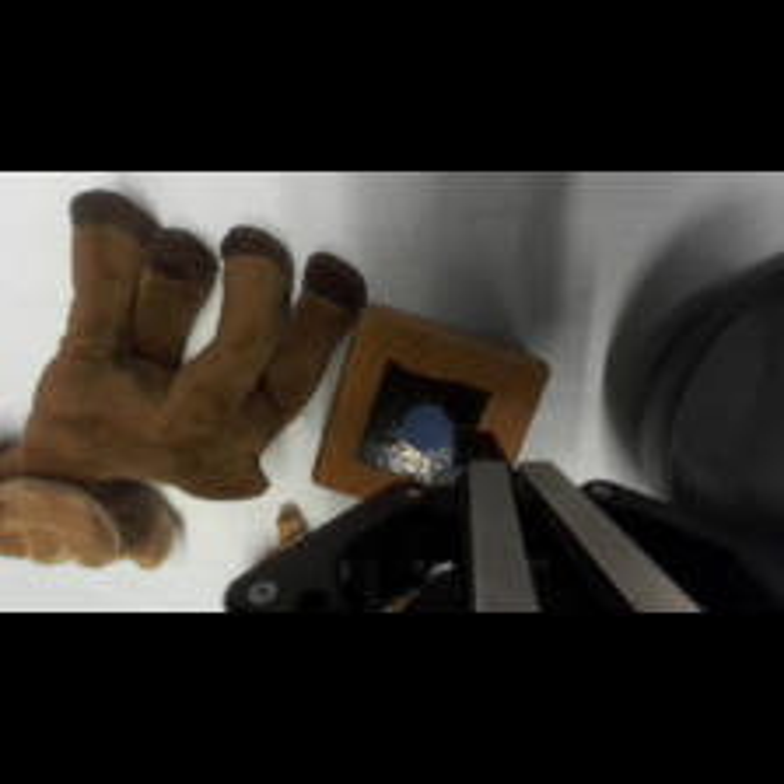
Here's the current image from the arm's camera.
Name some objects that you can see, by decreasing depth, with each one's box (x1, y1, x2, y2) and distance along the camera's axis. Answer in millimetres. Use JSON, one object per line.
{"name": "small striped wooden object", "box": [276, 504, 308, 550], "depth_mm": 245}
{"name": "black round container", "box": [644, 256, 784, 542], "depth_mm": 229}
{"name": "wooden square block", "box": [315, 308, 550, 497], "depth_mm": 193}
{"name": "brown plush toy animal", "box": [0, 192, 368, 567], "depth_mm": 180}

